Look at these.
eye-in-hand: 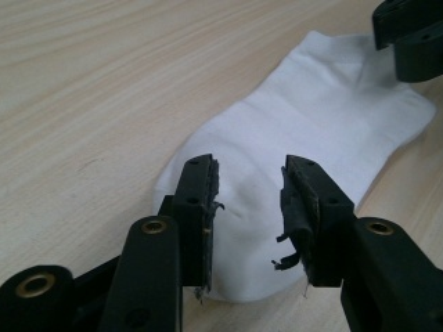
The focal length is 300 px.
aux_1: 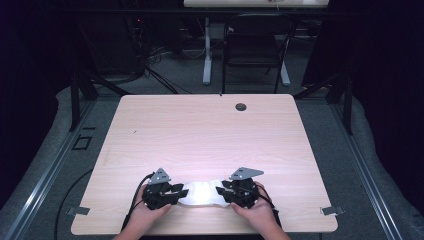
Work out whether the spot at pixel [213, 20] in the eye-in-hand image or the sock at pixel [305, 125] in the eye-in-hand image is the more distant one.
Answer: The spot at pixel [213, 20] in the eye-in-hand image
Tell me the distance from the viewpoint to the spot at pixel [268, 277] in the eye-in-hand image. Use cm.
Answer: About 11.6 centimeters
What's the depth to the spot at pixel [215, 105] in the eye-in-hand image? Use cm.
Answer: About 16.9 centimeters
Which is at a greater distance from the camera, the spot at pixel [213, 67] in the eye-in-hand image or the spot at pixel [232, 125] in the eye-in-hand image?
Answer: The spot at pixel [213, 67] in the eye-in-hand image
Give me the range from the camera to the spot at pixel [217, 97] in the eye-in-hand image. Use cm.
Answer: About 17.2 centimeters
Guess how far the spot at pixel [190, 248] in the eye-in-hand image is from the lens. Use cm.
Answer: About 7.1 centimeters
